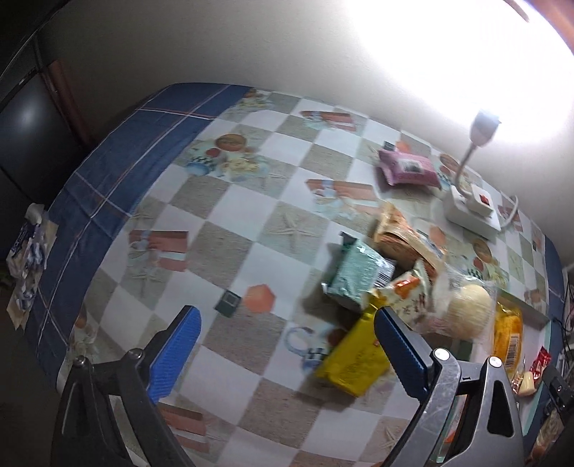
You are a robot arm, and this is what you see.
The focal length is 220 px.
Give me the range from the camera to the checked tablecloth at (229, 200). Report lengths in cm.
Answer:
Looks like 26.1 centimetres.
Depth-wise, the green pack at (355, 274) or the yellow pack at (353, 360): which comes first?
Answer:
The yellow pack is nearer the lens.
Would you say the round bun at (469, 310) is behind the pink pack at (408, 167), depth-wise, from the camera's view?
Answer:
No
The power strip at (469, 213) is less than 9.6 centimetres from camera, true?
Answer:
No
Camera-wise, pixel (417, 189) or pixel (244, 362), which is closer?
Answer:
Pixel (244, 362) is closer.
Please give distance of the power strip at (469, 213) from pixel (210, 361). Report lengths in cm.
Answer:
It's about 37.8 centimetres.
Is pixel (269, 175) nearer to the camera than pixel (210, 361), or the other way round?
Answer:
Should be pixel (210, 361).
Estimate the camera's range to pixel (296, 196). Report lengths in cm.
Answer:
Looks like 26.5 centimetres.
